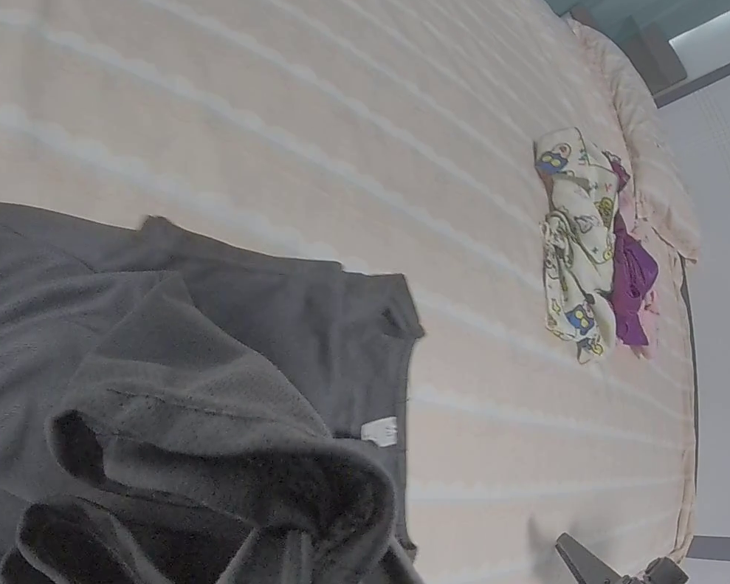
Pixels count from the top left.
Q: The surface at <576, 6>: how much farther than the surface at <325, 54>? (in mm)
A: roughly 904 mm
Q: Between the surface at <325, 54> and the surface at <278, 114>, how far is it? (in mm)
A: roughly 103 mm
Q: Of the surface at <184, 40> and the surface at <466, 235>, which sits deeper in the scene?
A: the surface at <466, 235>
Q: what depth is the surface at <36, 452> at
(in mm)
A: roughly 128 mm
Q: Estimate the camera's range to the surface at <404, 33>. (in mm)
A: roughly 414 mm
